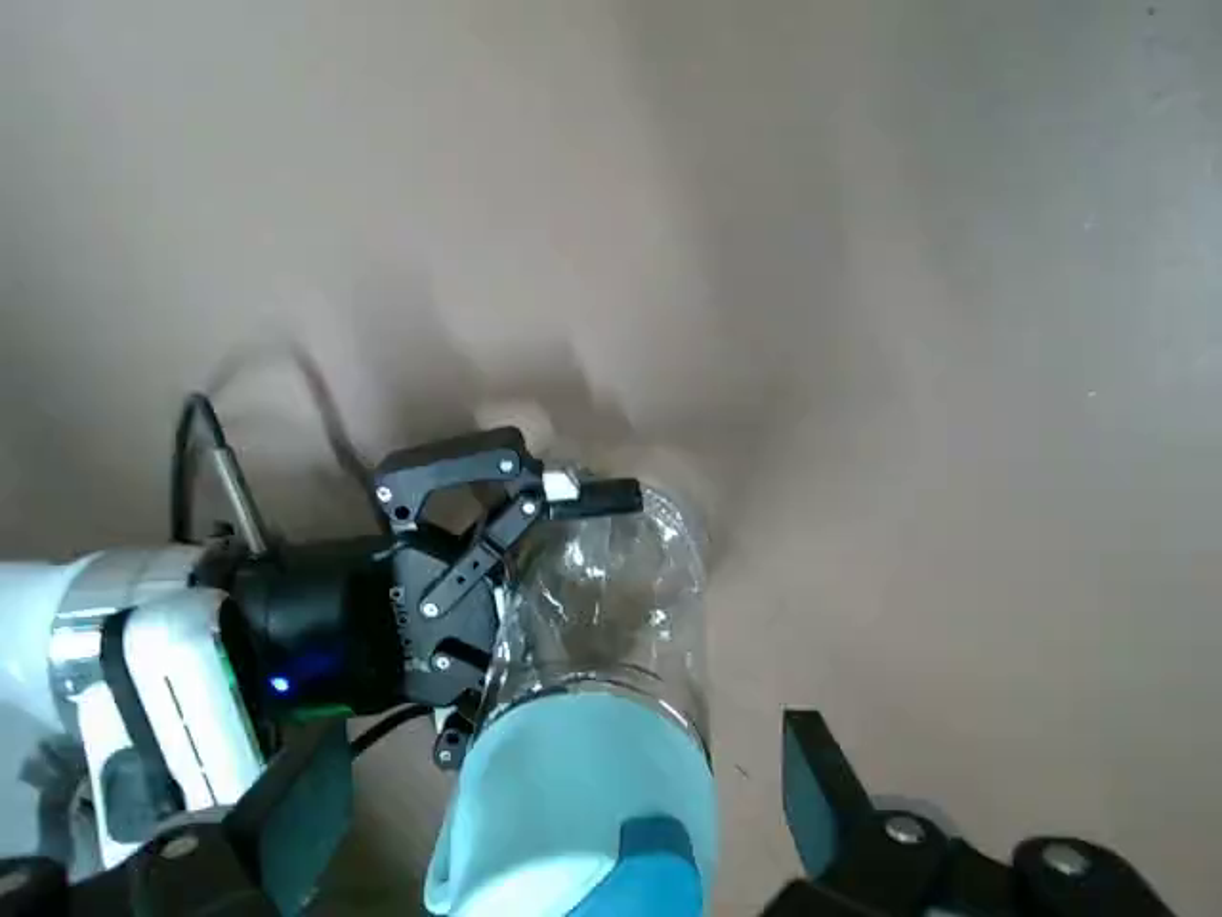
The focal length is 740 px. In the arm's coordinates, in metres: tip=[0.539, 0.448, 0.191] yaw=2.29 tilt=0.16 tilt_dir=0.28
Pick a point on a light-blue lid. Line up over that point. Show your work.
Light-blue lid: at (573, 814)
Going straight down, the gripper lands at: (616, 510)
Error right in the image: about 0.002 m
Error up in the image: about -0.015 m
Image right, in the arm's axes = (cos(yaw), sin(yaw)) = (cos(2.29), sin(2.29)) = (-0.659, 0.752)
Image up, in the arm's axes = (-sin(yaw), cos(yaw)) = (-0.752, -0.659)
Move = error right * image right + error up * image up = 0.002 * (-0.659, 0.752) + (-0.015) * (-0.752, -0.659) = (0.010, 0.011) m
Target = tip + move = (0.539, 0.448) + (0.010, 0.011) = (0.549, 0.459) m
Length of the move = sqrt(0.010^2 + 0.011^2) = 0.015 m
Already lined up (within 0.02 m)? 0.015 < 0.02, so yes
